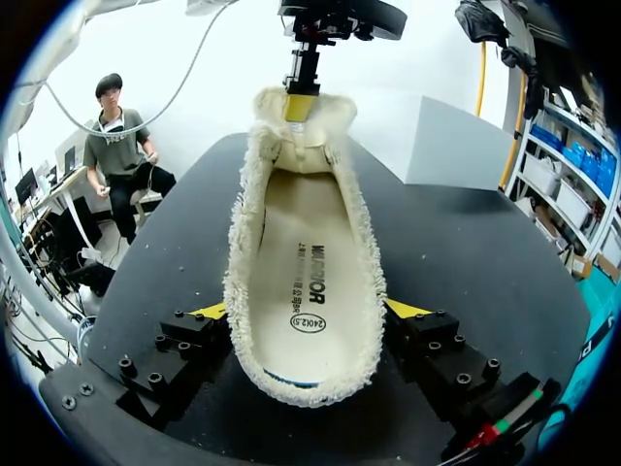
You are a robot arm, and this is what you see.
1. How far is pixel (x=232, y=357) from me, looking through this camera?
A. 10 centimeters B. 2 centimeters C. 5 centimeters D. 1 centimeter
A. 10 centimeters
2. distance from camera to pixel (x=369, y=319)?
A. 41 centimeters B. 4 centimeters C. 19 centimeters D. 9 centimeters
D. 9 centimeters
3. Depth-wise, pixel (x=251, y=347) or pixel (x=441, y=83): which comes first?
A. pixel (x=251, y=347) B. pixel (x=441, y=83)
A. pixel (x=251, y=347)
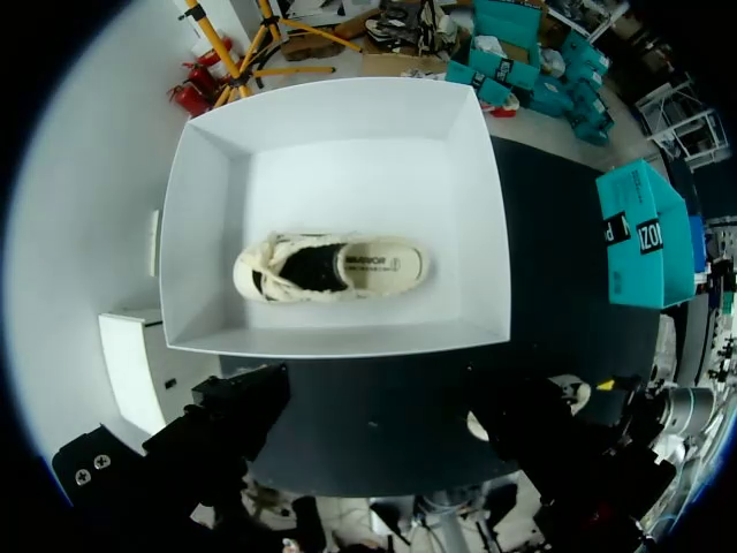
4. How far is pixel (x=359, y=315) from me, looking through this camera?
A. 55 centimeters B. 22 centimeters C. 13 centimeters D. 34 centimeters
D. 34 centimeters
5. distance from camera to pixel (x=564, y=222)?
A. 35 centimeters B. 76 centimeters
A. 35 centimeters
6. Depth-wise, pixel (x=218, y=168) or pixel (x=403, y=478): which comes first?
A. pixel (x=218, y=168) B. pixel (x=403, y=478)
A. pixel (x=218, y=168)
